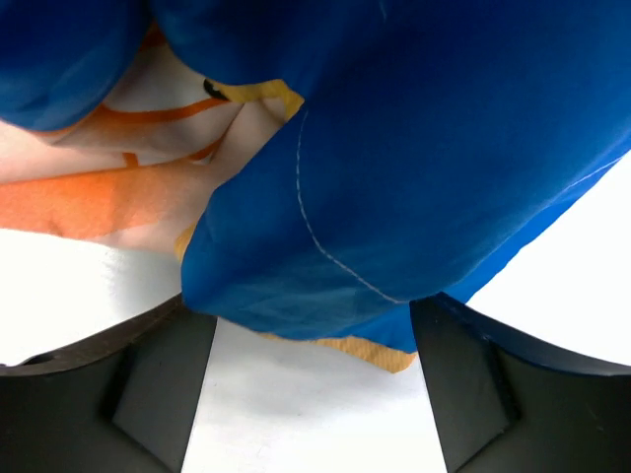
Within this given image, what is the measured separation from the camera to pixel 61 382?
0.196 feet

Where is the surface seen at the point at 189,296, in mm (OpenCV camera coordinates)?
(-33, 16, 105)

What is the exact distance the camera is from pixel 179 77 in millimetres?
115

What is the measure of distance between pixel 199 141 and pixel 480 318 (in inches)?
3.95

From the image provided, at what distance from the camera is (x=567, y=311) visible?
0.212 meters

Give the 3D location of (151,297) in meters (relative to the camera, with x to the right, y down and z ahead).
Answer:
(-0.061, 0.023, 0.146)

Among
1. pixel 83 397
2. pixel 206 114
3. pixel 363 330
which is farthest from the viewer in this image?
pixel 363 330

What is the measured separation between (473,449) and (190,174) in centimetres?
11.6

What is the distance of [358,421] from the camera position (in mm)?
192

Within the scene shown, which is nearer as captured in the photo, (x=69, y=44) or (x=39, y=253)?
(x=69, y=44)

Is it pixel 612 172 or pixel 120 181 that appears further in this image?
pixel 612 172

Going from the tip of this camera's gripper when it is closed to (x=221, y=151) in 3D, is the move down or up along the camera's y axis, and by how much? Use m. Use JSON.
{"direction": "up", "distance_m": 0.050}

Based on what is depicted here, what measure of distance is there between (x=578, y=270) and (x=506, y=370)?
16.9cm

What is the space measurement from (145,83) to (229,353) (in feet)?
0.350

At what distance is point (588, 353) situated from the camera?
0.745 feet

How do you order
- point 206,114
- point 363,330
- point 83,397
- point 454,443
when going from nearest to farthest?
point 83,397 → point 454,443 → point 206,114 → point 363,330

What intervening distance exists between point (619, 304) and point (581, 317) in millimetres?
28

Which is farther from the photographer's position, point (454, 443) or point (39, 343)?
point (39, 343)

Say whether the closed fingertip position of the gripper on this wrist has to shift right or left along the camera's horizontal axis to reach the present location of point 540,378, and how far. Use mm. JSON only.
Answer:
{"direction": "right", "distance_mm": 37}

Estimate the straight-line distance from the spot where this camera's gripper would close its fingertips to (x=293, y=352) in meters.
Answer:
0.038

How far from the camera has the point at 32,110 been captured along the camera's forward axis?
3.10 inches

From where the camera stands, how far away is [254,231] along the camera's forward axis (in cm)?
8.6

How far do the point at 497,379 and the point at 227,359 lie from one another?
11.5cm

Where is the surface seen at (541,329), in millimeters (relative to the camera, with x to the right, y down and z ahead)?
(125, 52, 210)

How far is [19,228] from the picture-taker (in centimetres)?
12.5

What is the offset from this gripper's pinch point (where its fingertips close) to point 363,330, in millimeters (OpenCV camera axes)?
(22, 21, 21)

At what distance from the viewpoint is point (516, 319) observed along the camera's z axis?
20.2 cm
